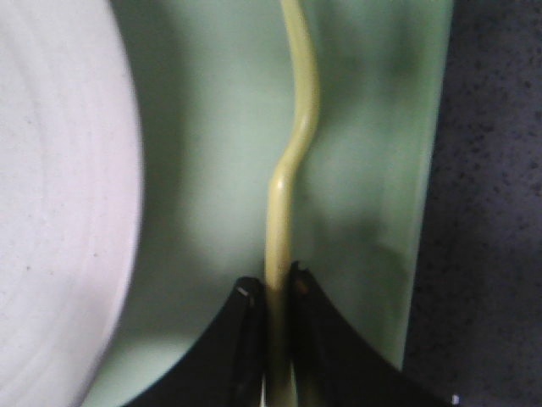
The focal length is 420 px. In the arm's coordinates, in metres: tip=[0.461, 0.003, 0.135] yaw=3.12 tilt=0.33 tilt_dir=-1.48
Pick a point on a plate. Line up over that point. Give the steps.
Plate: at (70, 165)
Spot straight below the gripper: (278, 308)
Error right in the image ≈ -0.063 m
Error up in the image ≈ 0.042 m
Image right, in the arm's axes = (cos(yaw), sin(yaw)) = (cos(3.12), sin(3.12)) = (-1.000, 0.022)
Image up, in the arm's axes = (-sin(yaw), cos(yaw)) = (-0.022, -1.000)
Move = error right * image right + error up * image up = -0.063 * (-1.000, 0.022) + 0.042 * (-0.022, -1.000) = (0.062, -0.043) m
New position = tip + move = (0.461, 0.003) + (0.062, -0.043) = (0.523, -0.040) m
Distance to move = sqrt(0.062^2 + (-0.043)^2) = 0.075 m
Lined up to begin with (within 0.02 m)? 0.075 >= 0.02, so no
